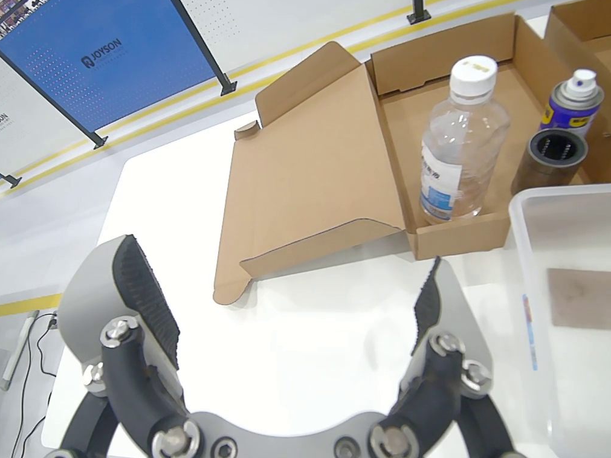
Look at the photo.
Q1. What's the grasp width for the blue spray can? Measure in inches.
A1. about 1.8 inches

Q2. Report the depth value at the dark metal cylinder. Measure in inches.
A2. about 10.3 inches

